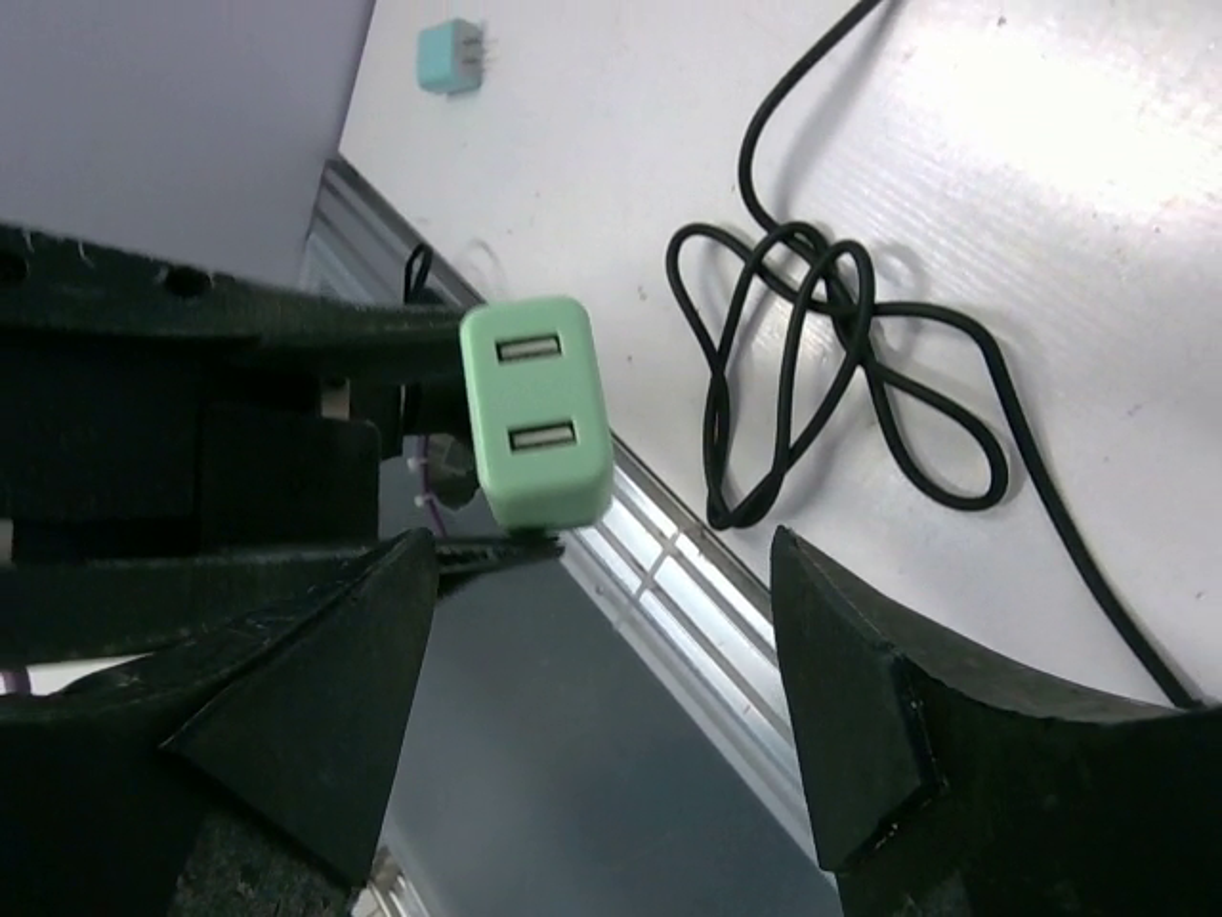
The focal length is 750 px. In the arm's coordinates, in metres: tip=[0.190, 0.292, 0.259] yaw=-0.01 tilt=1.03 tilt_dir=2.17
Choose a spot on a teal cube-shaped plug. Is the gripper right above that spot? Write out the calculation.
Teal cube-shaped plug: pixel (541, 434)
Spot straight below the gripper: (992, 460)
Gap right in the image ≈ -0.002 m
Gap up in the image ≈ 0.023 m
Image right, in the arm's axes = (cos(yaw), sin(yaw)) = (cos(-0.01), sin(-0.01)) = (1.000, -0.010)
Image up, in the arm's axes = (-sin(yaw), cos(yaw)) = (0.010, 1.000)
Move = gap right × image right + gap up × image up = -0.002 × (1.000, -0.010) + 0.023 × (0.010, 1.000) = (-0.002, 0.023) m
Goal = tip + move = (0.190, 0.292) + (-0.002, 0.023) = (0.188, 0.315) m
Length of the move = √((-0.002)² + 0.023²) = 0.023 m
Lined up (within 0.02 m)? 0.023 ≥ 0.02, so no
